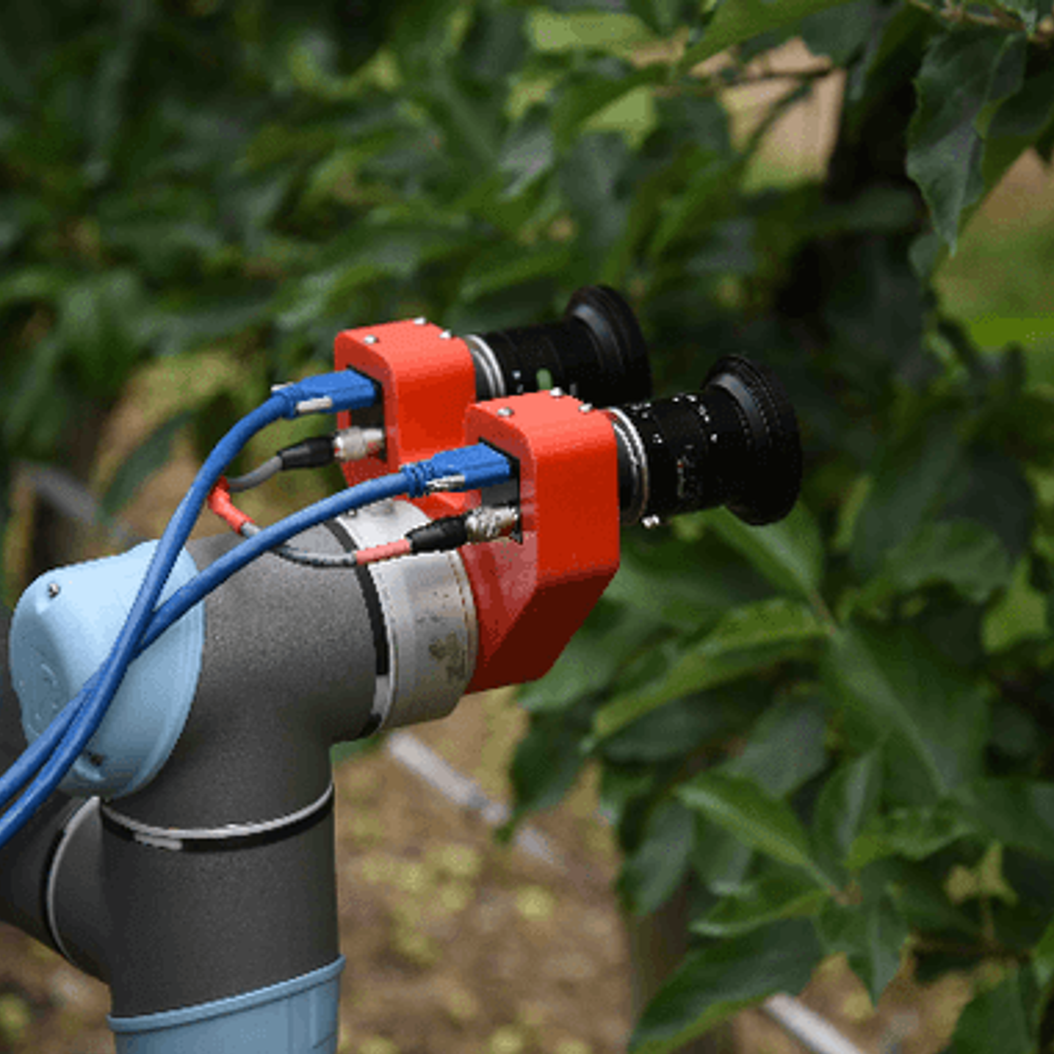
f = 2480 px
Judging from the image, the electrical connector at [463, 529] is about 35 mm long.
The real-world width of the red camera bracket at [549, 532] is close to 47 mm.
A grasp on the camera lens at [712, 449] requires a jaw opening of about 49 mm.
